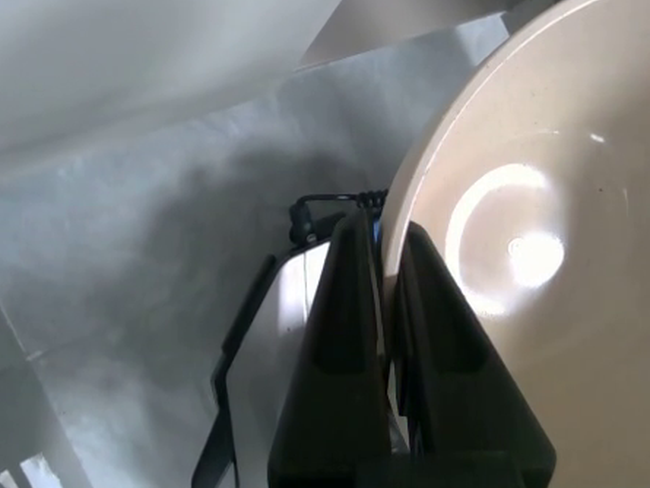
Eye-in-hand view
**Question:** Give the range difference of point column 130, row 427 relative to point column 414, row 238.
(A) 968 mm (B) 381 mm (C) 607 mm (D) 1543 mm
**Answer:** (C)

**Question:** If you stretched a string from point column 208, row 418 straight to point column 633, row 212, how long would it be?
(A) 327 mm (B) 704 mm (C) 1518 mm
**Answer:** (B)

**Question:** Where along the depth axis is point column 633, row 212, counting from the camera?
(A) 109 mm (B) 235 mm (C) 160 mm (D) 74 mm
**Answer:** (C)

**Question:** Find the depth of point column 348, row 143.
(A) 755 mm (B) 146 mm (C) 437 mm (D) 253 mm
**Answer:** (A)

